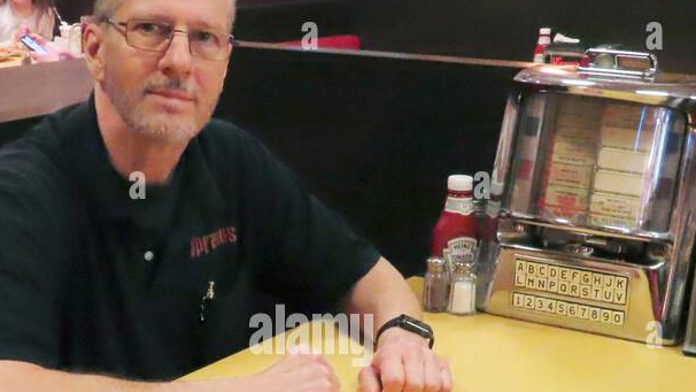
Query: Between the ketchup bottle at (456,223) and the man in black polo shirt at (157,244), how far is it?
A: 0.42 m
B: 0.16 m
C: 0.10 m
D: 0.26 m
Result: A: 0.42 m
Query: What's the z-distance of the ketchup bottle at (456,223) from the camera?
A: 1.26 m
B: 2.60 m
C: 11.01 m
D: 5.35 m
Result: B: 2.60 m
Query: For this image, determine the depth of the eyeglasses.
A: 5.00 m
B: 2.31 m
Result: B: 2.31 m
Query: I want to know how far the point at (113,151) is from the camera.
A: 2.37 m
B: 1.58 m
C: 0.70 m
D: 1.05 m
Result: A: 2.37 m
